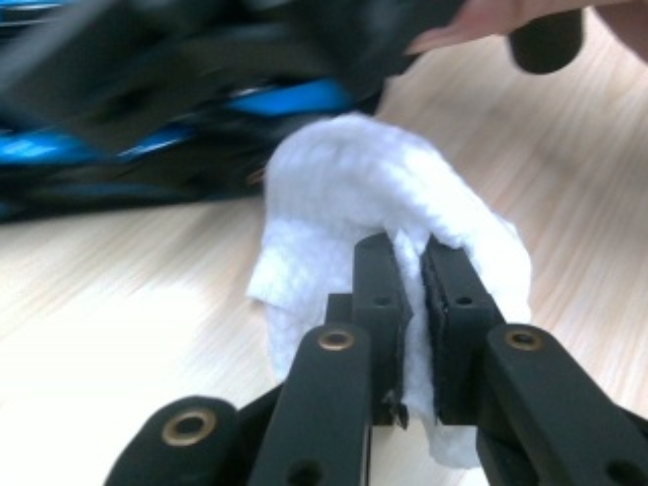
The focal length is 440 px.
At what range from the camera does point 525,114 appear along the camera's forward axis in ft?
0.552

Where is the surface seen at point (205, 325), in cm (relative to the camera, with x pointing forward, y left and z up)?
(11.0, 2.9, -2.0)

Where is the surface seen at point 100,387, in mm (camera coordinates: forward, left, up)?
(100, 49, -32)

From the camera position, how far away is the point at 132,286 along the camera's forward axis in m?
0.111

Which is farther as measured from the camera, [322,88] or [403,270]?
[322,88]

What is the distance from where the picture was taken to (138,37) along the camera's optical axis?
7.2cm

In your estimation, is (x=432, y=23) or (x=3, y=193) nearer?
(x=432, y=23)

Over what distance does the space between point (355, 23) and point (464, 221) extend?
0.132 feet

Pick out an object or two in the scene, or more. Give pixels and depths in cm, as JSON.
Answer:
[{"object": "white crumpled wipe", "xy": [379, 213], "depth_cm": 8.0}]

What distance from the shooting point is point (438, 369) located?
0.065 metres

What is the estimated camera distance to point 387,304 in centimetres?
6.5

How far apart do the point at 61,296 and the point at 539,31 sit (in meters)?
0.144

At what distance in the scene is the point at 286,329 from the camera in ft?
0.312

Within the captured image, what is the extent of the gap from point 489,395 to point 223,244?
81 mm

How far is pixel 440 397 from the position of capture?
0.066 metres

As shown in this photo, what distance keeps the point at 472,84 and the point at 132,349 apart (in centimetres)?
15.0

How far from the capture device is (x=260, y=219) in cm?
12.5

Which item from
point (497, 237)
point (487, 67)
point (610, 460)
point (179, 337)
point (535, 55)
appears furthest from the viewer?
point (487, 67)
